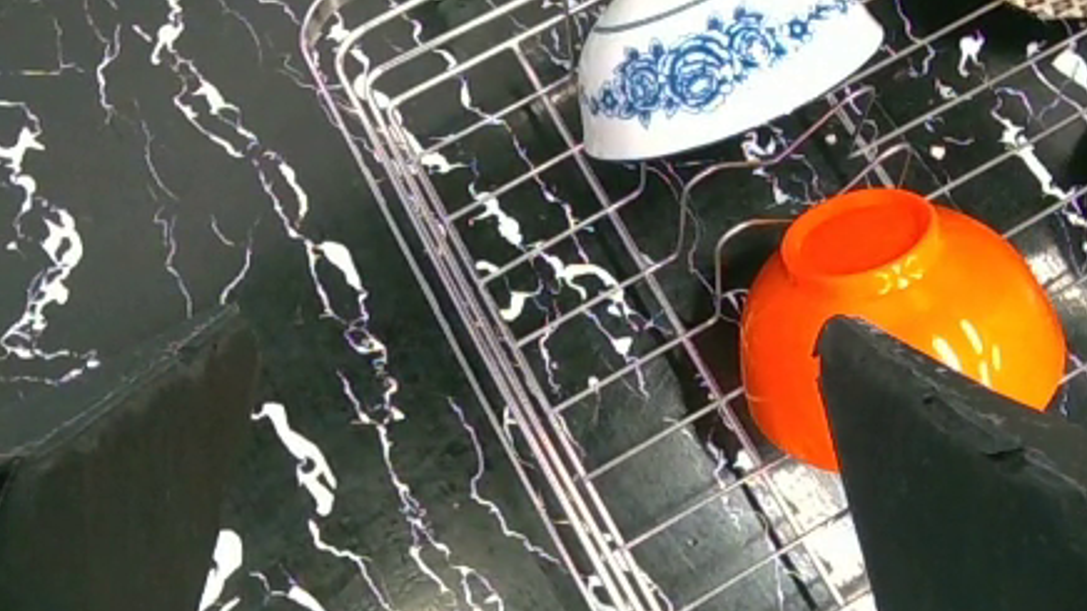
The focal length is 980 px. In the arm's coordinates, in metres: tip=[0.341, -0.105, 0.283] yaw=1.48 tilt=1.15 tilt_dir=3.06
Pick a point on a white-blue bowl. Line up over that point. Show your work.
White-blue bowl: at (729, 31)
Spot straight below the gripper: (548, 432)
Offset right in the image ≈ 0.058 m
Offset up in the image ≈ 0.121 m
Image right, in the arm's axes = (cos(yaw), sin(yaw)) = (cos(1.48), sin(1.48)) = (0.091, 0.996)
Image up, in the arm's axes = (-sin(yaw), cos(yaw)) = (-0.996, 0.091)
Move = offset right · image right + offset up · image up = 0.058 · (0.091, 0.996) + 0.121 · (-0.996, 0.091) = (-0.115, 0.069) m
Goal = tip + move = (0.341, -0.105) + (-0.115, 0.069) = (0.226, -0.036) m
Distance to move = √((-0.115)² + 0.069²) = 0.134 m
Lined up already (within 0.02 m)? 0.134 ≥ 0.02, so no
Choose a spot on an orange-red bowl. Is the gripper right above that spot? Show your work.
Orange-red bowl: at (888, 258)
Spot straight below the gripper: (548, 432)
Offset right in the image ≈ 0.109 m
Offset up in the image ≈ 0.049 m
Image right, in the arm's axes = (cos(yaw), sin(yaw)) = (cos(1.48), sin(1.48)) = (0.091, 0.996)
Image up, in the arm's axes = (-sin(yaw), cos(yaw)) = (-0.996, 0.091)
Move = offset right · image right + offset up · image up = 0.109 · (0.091, 0.996) + 0.049 · (-0.996, 0.091) = (-0.039, 0.113) m
Goal = tip + move = (0.341, -0.105) + (-0.039, 0.113) = (0.302, 0.008) m
Distance to move = √((-0.039)² + 0.113²) = 0.120 m
Lined up (within 0.02 m)? 0.120 ≥ 0.02, so no
